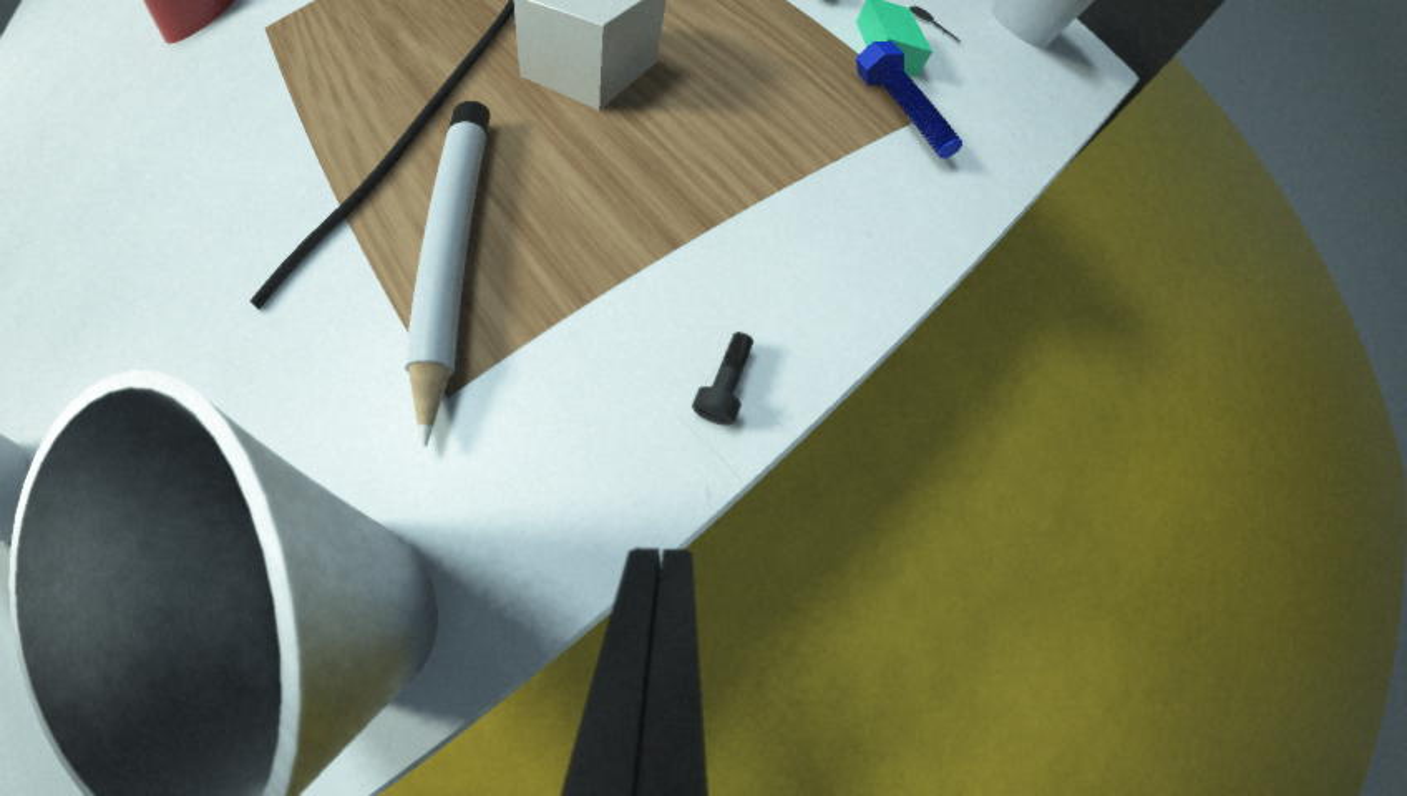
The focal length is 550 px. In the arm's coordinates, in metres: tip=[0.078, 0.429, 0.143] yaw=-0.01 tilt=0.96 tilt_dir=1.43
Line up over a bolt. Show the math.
Bolt: at (720, 395)
Spot straight below the gripper: (643, 561)
Error right in the picture ≈ 0.020 m
Error up in the picture ≈ 0.052 m
Picture right, in the arm's axes = (cos(yaw), sin(yaw)) = (cos(-0.01), sin(-0.01)) = (1.000, -0.010)
Picture up, in the arm's axes = (-sin(yaw), cos(yaw)) = (0.010, 1.000)
Move = error right * picture right + error up * picture up = 0.020 * (1.000, -0.010) + 0.052 * (0.010, 1.000) = (0.021, 0.052) m
Target = tip + move = (0.078, 0.429) + (0.021, 0.052) = (0.099, 0.481) m
Distance to move = sqrt(0.021^2 + 0.052^2) = 0.056 m
Lined up to begin with (within 0.02 m)? 0.056 >= 0.02, so no
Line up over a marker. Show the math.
Marker: at (443, 264)
Spot straight below the gripper: (643, 561)
Error right in the picture ≈ -0.076 m
Error up in the picture ≈ 0.091 m
Picture right, in the arm's axes = (cos(yaw), sin(yaw)) = (cos(-0.01), sin(-0.01)) = (1.000, -0.010)
Picture up, in the arm's axes = (-sin(yaw), cos(yaw)) = (0.010, 1.000)
Move = error right * picture right + error up * picture up = -0.076 * (1.000, -0.010) + 0.091 * (0.010, 1.000) = (-0.075, 0.092) m
Target = tip + move = (0.078, 0.429) + (-0.075, 0.092) = (0.003, 0.521) m
Distance to move = sqrt((-0.075)^2 + 0.092^2) = 0.119 m
Lined up to begin with (within 0.02 m)? 0.119 >= 0.02, so no
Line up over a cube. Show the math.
Cube: at (588, 45)
Spot straight below the gripper: (643, 561)
Error right in the picture ≈ -0.040 m
Error up in the picture ≈ 0.193 m
Picture right, in the arm's axes = (cos(yaw), sin(yaw)) = (cos(-0.01), sin(-0.01)) = (1.000, -0.010)
Picture up, in the arm's axes = (-sin(yaw), cos(yaw)) = (0.010, 1.000)
Move = error right * picture right + error up * picture up = -0.040 * (1.000, -0.010) + 0.193 * (0.010, 1.000) = (-0.038, 0.193) m
Target = tip + move = (0.078, 0.429) + (-0.038, 0.193) = (0.040, 0.622) m
Distance to move = sqrt((-0.038)^2 + 0.193^2) = 0.197 m
Lined up to begin with (within 0.02 m)? 0.197 >= 0.02, so no
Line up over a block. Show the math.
Block: at (896, 32)
Spot straight below the gripper: (643, 561)
Error right in the picture ≈ 0.123 m
Error up in the picture ≈ 0.282 m
Picture right, in the arm's axes = (cos(yaw), sin(yaw)) = (cos(-0.01), sin(-0.01)) = (1.000, -0.010)
Picture up, in the arm's axes = (-sin(yaw), cos(yaw)) = (0.010, 1.000)
Move = error right * picture right + error up * picture up = 0.123 * (1.000, -0.010) + 0.282 * (0.010, 1.000) = (0.126, 0.281) m
Target = tip + move = (0.078, 0.429) + (0.126, 0.281) = (0.204, 0.710) m
Distance to move = sqrt(0.126^2 + 0.281^2) = 0.308 m
Lined up to begin with (within 0.02 m)? 0.308 >= 0.02, so no
